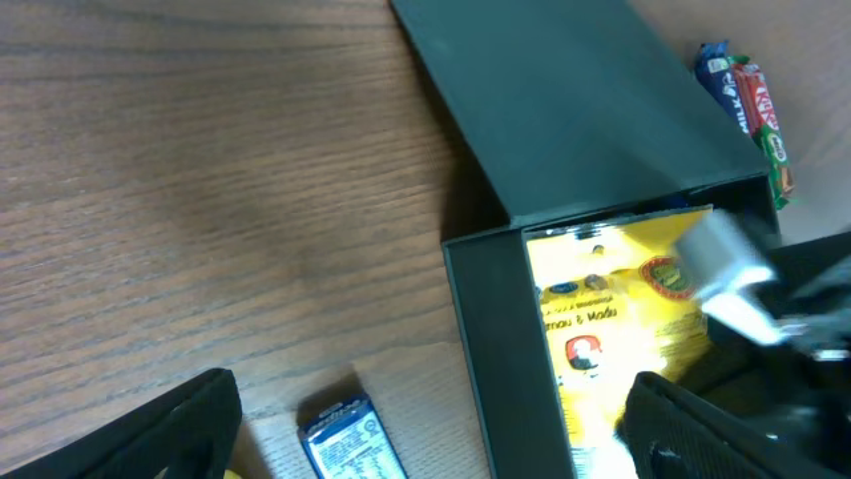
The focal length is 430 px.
If the lid near (595, 127) were slid left in the camera's view with the gripper held still, would the two get closer?
yes
If the blue chocolate bar near (347, 445) were shoved sideways into the lid near (595, 127), which side of the blue chocolate bar near (347, 445) would take the hit, right or left, as the camera sees it?
right
To grab the blue chocolate bar near (347, 445) from the side while staying clear of the dark blue packet near (713, 68), approach from its right or left side, camera's view?
left
